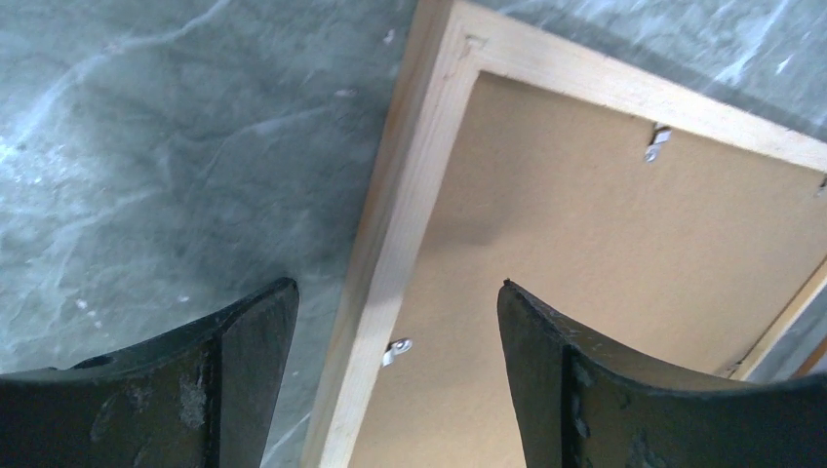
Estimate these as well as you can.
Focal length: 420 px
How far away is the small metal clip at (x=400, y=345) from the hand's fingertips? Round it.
4 cm
